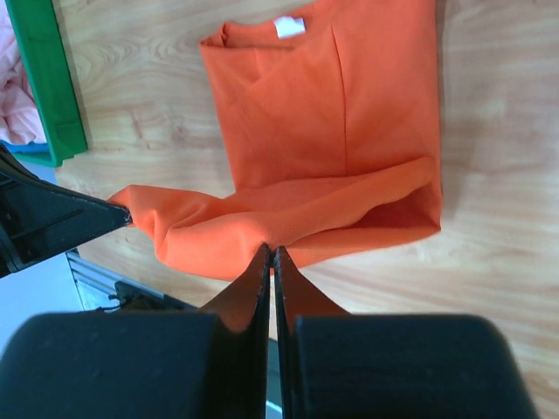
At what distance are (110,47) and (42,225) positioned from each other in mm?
314

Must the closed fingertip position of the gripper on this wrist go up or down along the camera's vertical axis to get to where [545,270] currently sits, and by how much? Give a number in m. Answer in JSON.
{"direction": "down", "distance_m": 0.026}

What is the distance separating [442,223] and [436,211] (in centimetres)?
2.4

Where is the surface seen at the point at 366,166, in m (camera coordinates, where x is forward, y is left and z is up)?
(0.292, -0.078, 0.036)

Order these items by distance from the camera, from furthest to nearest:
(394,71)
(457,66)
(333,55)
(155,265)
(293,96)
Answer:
1. (155,265)
2. (293,96)
3. (333,55)
4. (394,71)
5. (457,66)

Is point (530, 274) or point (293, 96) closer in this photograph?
point (530, 274)

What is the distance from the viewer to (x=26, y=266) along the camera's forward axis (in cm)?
24.4

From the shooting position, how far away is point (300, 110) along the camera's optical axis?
1.032ft

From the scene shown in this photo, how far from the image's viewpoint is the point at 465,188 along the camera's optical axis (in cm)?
26.3

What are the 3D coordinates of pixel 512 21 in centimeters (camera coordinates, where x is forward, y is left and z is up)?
(21.5, -15.2, 12.0)

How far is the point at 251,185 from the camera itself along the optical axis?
37.6 cm

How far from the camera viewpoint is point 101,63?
1.569 feet

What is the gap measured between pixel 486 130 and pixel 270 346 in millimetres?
241

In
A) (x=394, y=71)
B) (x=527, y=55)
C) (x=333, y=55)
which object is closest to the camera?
(x=527, y=55)

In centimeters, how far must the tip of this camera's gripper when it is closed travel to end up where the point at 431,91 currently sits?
18.8

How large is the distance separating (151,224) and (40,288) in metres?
0.691

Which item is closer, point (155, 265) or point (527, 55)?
point (527, 55)

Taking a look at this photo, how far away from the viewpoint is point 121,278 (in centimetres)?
67.2

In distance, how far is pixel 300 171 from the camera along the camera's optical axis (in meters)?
0.334

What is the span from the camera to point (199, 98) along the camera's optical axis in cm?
39.3

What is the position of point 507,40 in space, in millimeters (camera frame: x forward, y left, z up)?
(220, -153, 110)

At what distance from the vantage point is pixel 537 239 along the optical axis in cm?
24.6

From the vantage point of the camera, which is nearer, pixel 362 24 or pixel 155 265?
pixel 362 24

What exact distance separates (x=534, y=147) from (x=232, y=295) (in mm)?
244

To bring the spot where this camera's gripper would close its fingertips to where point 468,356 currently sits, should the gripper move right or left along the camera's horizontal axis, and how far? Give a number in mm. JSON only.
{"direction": "right", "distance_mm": 19}

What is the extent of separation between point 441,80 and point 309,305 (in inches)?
9.19

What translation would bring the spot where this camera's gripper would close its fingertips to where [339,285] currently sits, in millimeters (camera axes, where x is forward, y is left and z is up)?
(216, -70, -64)
